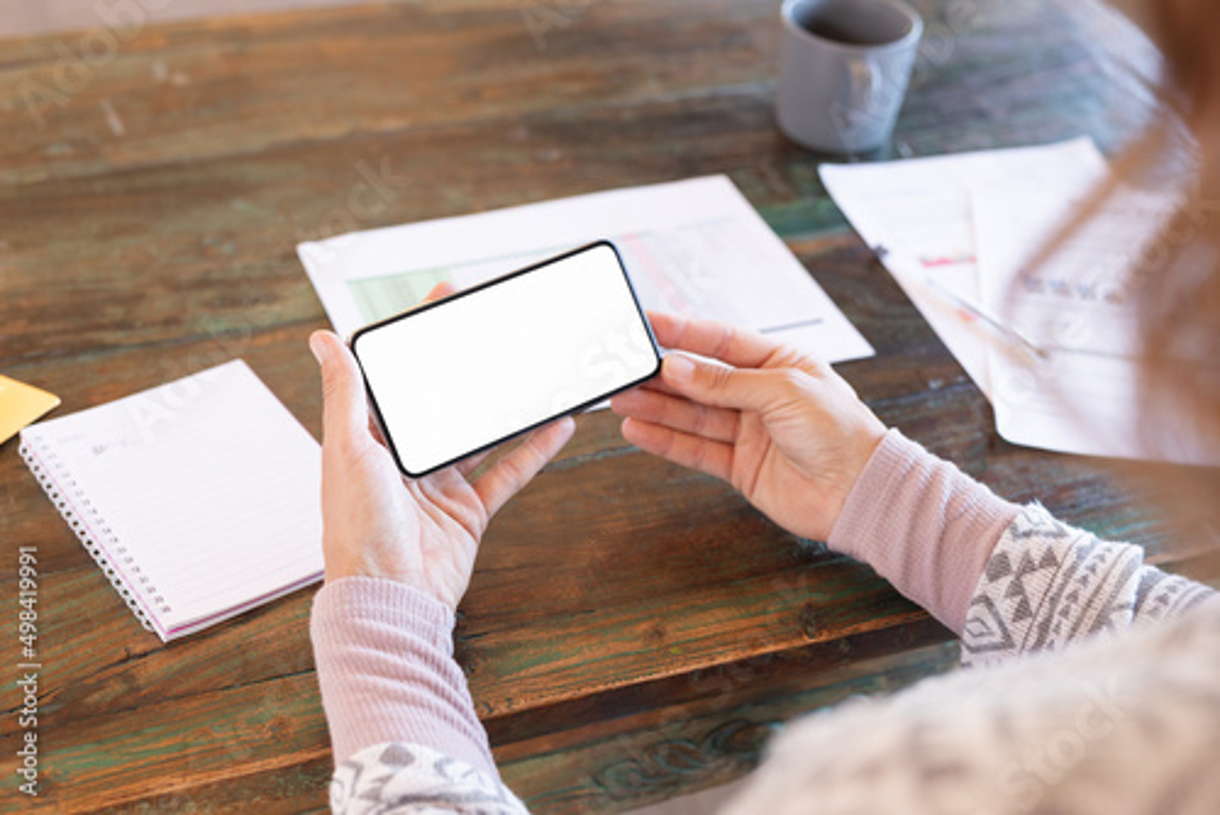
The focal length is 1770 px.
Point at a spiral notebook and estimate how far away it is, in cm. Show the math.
Location: (189, 496)
Opposite edges: (23, 435), (320, 542)
Span in pixels = √((320 - 23)² + (542 - 435)²) = 316 px
Physical span ≈ 17.5 cm
Depth = focal length × physical span / span in pixels = 1770 × 17.5 / 316 = 98.0 cm
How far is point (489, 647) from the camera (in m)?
0.937
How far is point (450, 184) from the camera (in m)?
1.218
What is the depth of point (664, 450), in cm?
103.8
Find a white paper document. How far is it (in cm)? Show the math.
Location: (650, 240)
Opposite edges: (298, 250), (821, 289)
Span in pixels = √((821 - 298)² + (289 - 250)²) = 524 px
Physical span ≈ 34.5 cm
Depth = focal length × physical span / span in pixels = 1770 × 34.5 / 524 = 116.5 cm
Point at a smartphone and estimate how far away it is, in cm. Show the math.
Location: (506, 357)
Opposite edges: (372, 408), (638, 303)
Span in pixels = √((638 - 372)² + (408 - 303)²) = 286 px
Physical span ≈ 15.9 cm
Depth = focal length × physical span / span in pixels = 1770 × 15.9 / 286 = 98.4 cm
